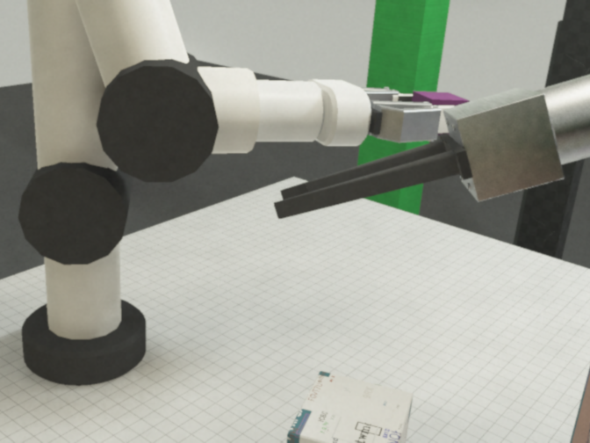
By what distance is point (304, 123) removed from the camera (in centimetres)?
58.1

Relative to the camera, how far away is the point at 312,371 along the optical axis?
27.23 inches

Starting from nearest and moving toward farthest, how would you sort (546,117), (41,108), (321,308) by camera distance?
1. (546,117)
2. (41,108)
3. (321,308)

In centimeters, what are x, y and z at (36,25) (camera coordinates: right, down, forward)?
(-19.6, -14.8, 55.1)

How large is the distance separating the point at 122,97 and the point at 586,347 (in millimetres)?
541

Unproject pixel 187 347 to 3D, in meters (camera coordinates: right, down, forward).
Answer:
(-0.104, 0.122, 0.712)

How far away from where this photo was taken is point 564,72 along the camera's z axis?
1634 millimetres

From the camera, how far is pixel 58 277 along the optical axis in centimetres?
62.5

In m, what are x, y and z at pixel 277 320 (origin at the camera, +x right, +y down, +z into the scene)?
(-0.019, 0.104, 0.775)

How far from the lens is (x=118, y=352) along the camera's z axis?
642mm

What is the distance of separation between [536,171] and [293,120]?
0.639ft

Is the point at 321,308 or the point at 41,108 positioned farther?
the point at 321,308

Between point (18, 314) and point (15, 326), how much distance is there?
2.5cm

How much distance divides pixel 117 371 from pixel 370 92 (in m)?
0.331

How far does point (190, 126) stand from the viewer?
0.521 metres

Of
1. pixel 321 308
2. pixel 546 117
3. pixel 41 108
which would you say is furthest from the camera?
pixel 321 308

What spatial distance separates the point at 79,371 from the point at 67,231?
0.128 meters

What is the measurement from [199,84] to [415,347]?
37.3 centimetres

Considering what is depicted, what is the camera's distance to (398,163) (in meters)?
0.527

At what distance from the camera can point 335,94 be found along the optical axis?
57.5 centimetres

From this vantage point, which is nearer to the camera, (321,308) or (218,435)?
(218,435)

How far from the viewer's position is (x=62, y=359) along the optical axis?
2.053 feet
